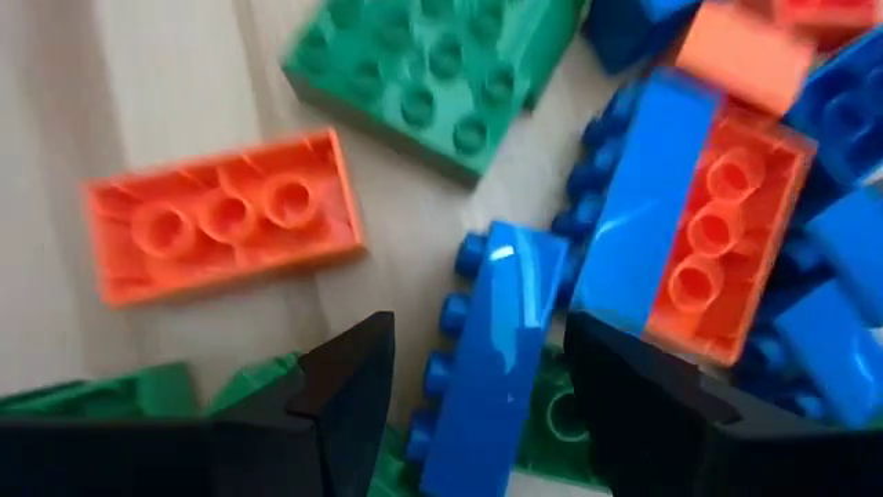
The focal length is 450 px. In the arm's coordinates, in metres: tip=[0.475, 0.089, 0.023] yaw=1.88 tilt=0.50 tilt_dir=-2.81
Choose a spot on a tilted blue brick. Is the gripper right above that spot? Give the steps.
Tilted blue brick: pixel (491, 345)
Spot straight below the gripper: (486, 325)
Offset right in the picture ≈ 0.001 m
Offset up in the picture ≈ -0.004 m
Picture right, in the arm's axes = (cos(yaw), sin(yaw)) = (cos(1.88), sin(1.88)) = (-0.304, 0.953)
Picture up, in the arm's axes = (-sin(yaw), cos(yaw)) = (-0.953, -0.304)
Move = offset right × picture right + offset up × picture up = 0.001 × (-0.304, 0.953) + (-0.004) × (-0.953, -0.304) = (0.004, 0.002) m
New position = tip + move = (0.475, 0.089) + (0.004, 0.002) = (0.479, 0.091) m
Length of the move = √(0.004² + 0.002²) = 0.004 m
Lined up (within 0.02 m)? 0.004 < 0.02, so yes
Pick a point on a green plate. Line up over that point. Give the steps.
Green plate: pixel (428, 61)
Spot straight below the gripper: (486, 325)
Offset right in the picture ≈ -0.016 m
Offset up in the picture ≈ 0.071 m
Picture right, in the arm's axes = (cos(yaw), sin(yaw)) = (cos(1.88), sin(1.88)) = (-0.304, 0.953)
Picture up, in the arm's axes = (-sin(yaw), cos(yaw)) = (-0.953, -0.304)
Move = offset right × picture right + offset up × picture up = -0.016 × (-0.304, 0.953) + 0.071 × (-0.953, -0.304) = (-0.063, -0.037) m
New position = tip + move = (0.475, 0.089) + (-0.063, -0.037) = (0.412, 0.052) m
Length of the move = √((-0.063)² + (-0.037)²) = 0.073 m
Lined up to begin with (within 0.02 m)? 0.073 ≥ 0.02, so no
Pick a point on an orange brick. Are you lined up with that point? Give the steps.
Orange brick: pixel (221, 216)
Spot straight below the gripper: (486, 325)
Offset right in the picture ≈ -0.068 m
Offset up in the picture ≈ 0.027 m
Picture right, in the arm's axes = (cos(yaw), sin(yaw)) = (cos(1.88), sin(1.88)) = (-0.304, 0.953)
Picture up, in the arm's axes = (-sin(yaw), cos(yaw)) = (-0.953, -0.304)
Move = offset right × picture right + offset up × picture up = -0.068 × (-0.304, 0.953) + 0.027 × (-0.953, -0.304) = (-0.005, -0.073) m
New position = tip + move = (0.475, 0.089) + (-0.005, -0.073) = (0.470, 0.016) m
Length of the move = √((-0.005)² + (-0.073)²) = 0.073 m
Lined up (within 0.02 m)? 0.073 ≥ 0.02, so no
